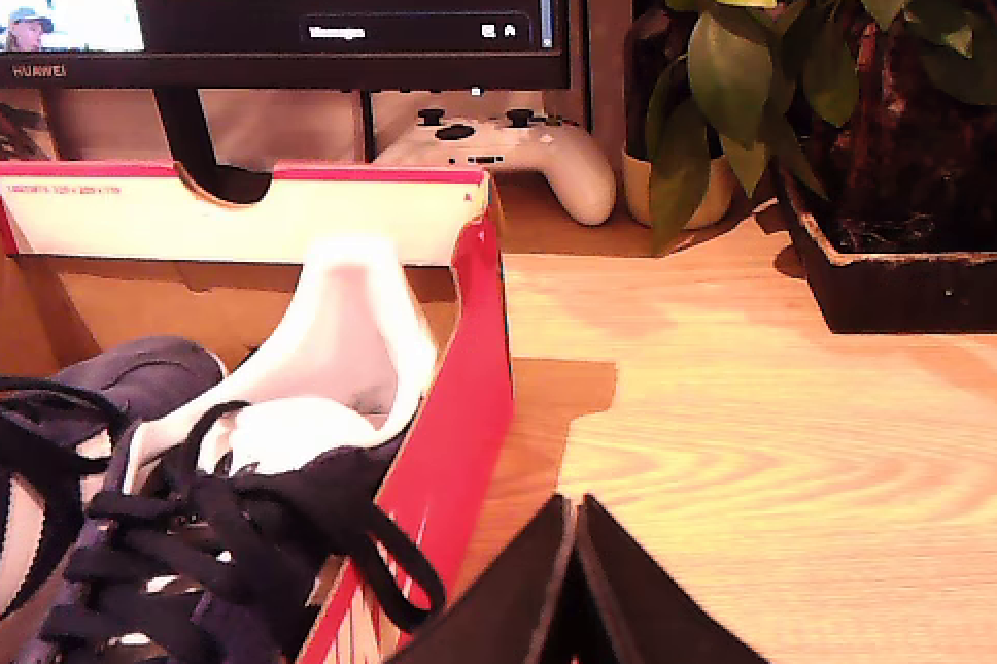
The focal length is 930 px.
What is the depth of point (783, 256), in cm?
52.9
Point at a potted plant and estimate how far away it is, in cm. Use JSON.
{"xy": [864, 56], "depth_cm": 46.0}
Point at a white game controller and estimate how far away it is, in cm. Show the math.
Pixel: (516, 143)
Edges: (415, 126), (615, 184)
Apparent size = sqrt((615 - 415)**2 + (184 - 126)**2) = 208 px
Real size ~ 13.9 cm
Depth = focal length * real size / apparent size = 930 * 13.9 / 208 = 62.1 cm
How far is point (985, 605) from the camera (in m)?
0.304
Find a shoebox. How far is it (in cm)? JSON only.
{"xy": [31, 267], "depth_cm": 39.5}
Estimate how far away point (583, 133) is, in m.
0.588
